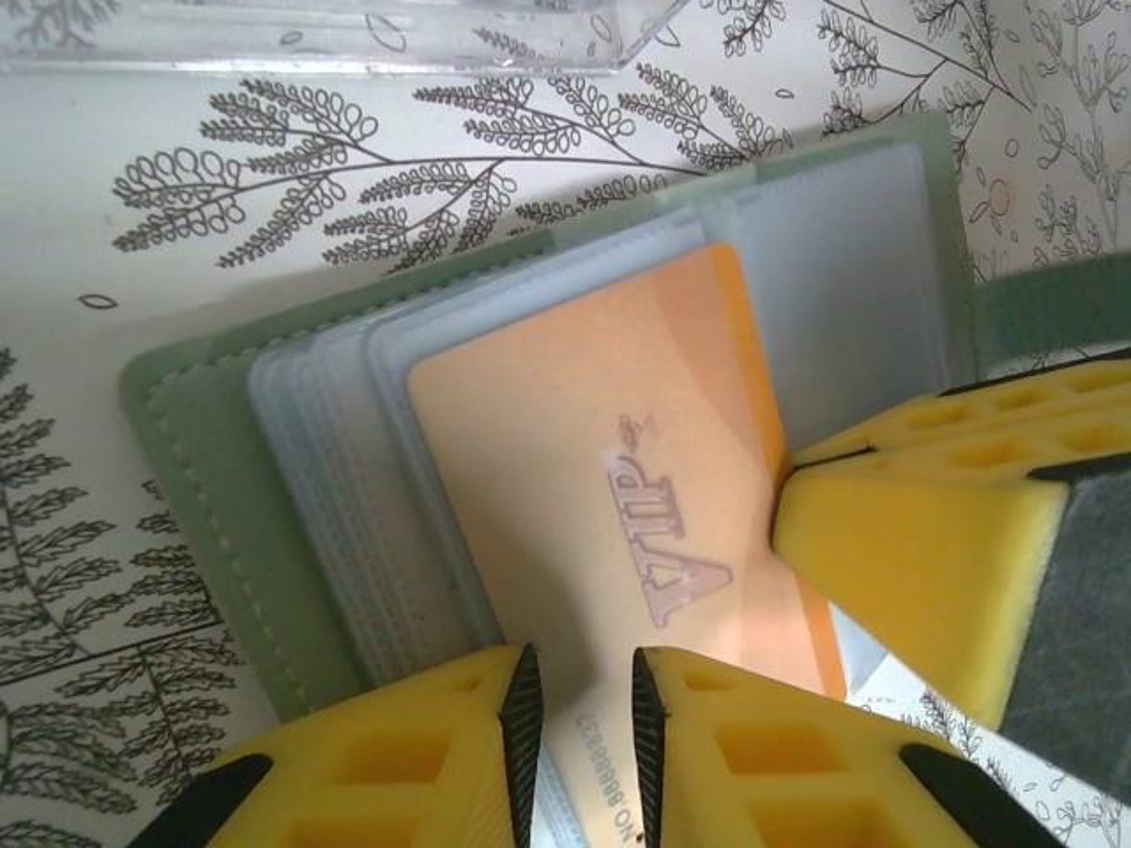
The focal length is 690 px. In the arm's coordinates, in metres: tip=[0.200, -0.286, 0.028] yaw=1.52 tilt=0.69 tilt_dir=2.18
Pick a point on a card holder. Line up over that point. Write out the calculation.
Card holder: at (212, 513)
Going straight down, the gripper lands at: (566, 666)
Error right in the image ~ -0.042 m
Error up in the image ~ 0.025 m
Image right, in the arm's axes = (cos(yaw), sin(yaw)) = (cos(1.52), sin(1.52)) = (0.051, 0.999)
Image up, in the arm's axes = (-sin(yaw), cos(yaw)) = (-0.999, 0.051)
Move = error right * image right + error up * image up = -0.042 * (0.051, 0.999) + 0.025 * (-0.999, 0.051) = (-0.027, -0.041) m
New position = tip + move = (0.200, -0.286) + (-0.027, -0.041) = (0.173, -0.327) m
Distance to move = sqrt((-0.027)**2 + (-0.041)**2) = 0.049 m
Lined up already (within 0.02 m)? 0.049 >= 0.02, so no
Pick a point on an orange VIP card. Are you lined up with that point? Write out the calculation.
Orange VIP card: at (619, 477)
Going straight down, the gripper lands at: (566, 666)
Error right in the image ~ 0.009 m
Error up in the image ~ 0.026 m
Image right, in the arm's axes = (cos(yaw), sin(yaw)) = (cos(1.52), sin(1.52)) = (0.051, 0.999)
Image up, in the arm's axes = (-sin(yaw), cos(yaw)) = (-0.999, 0.051)
Move = error right * image right + error up * image up = 0.009 * (0.051, 0.999) + 0.026 * (-0.999, 0.051) = (-0.026, 0.010) m
New position = tip + move = (0.200, -0.286) + (-0.026, 0.010) = (0.174, -0.276) m
Distance to move = sqrt((-0.026)**2 + 0.010**2) = 0.028 m
Lined up (within 0.02 m)? 0.028 >= 0.02, so no
